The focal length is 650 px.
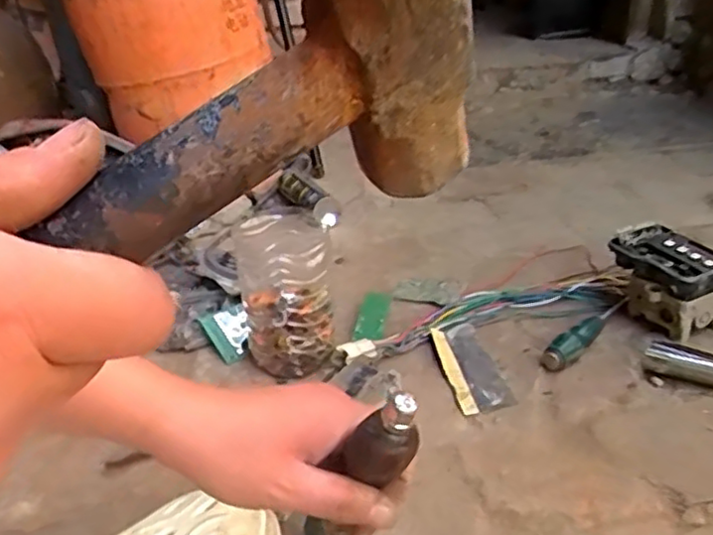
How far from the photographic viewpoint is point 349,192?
139.7 cm

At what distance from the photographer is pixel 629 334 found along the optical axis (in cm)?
73.8

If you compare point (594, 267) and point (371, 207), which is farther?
point (371, 207)

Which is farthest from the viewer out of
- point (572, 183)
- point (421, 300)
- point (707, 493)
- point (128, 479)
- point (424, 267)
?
point (572, 183)

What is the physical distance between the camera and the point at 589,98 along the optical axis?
146.0cm

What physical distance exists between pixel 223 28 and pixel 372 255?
1.508 ft

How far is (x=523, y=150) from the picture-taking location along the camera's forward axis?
4.365ft

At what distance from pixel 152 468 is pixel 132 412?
337 millimetres

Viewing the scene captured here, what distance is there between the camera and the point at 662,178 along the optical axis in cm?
112.3

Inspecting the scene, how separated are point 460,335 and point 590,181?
1.687 feet

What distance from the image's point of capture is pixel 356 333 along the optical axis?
785 millimetres

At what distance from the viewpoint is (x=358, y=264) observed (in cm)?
98.5

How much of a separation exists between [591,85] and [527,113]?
15.2cm

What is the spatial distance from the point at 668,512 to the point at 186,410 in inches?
16.35

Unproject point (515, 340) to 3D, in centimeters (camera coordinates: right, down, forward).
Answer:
(18.6, 8.6, 76.0)

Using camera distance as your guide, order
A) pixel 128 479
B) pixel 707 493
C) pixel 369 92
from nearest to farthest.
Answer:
pixel 369 92, pixel 707 493, pixel 128 479

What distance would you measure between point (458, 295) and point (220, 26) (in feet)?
2.021

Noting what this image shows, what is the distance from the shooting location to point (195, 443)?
318mm

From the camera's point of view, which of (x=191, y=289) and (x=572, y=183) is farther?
(x=572, y=183)

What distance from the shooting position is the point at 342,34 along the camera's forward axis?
16.3 centimetres

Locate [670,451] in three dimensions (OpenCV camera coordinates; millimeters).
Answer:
(281, 164, 579)

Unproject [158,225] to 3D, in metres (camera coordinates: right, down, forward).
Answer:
(-0.049, -0.010, 0.164)

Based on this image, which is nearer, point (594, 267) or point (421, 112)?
point (421, 112)
